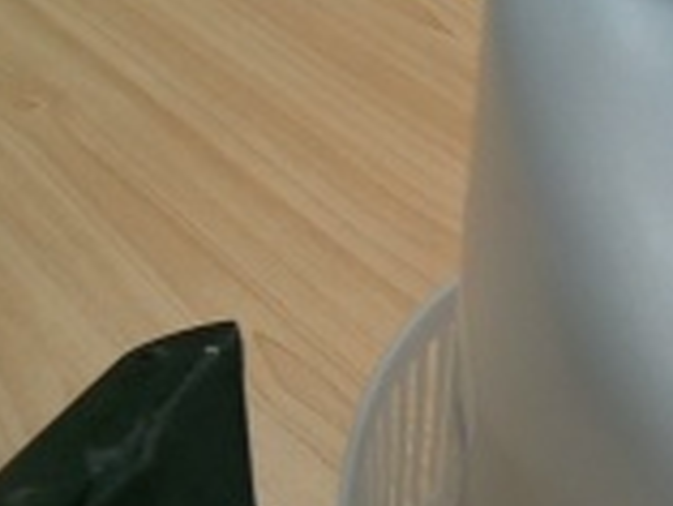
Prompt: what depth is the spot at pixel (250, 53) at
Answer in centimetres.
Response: 42.1 centimetres

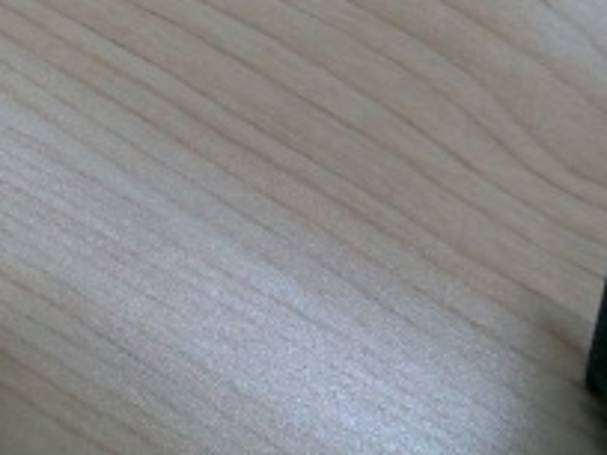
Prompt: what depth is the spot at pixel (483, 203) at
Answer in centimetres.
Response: 11.5 centimetres

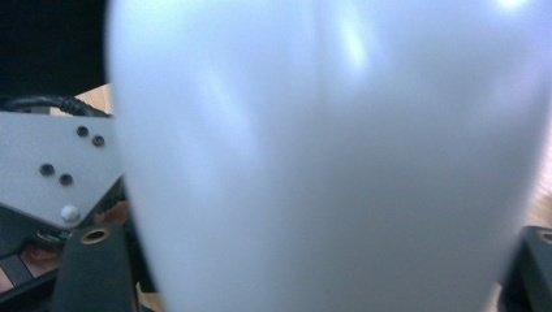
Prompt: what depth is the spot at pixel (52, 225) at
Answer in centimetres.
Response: 11.0 centimetres

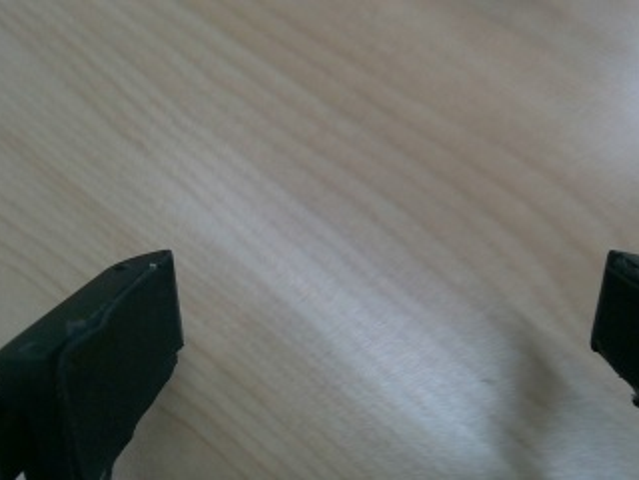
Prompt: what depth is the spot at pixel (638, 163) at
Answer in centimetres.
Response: 13.3 centimetres

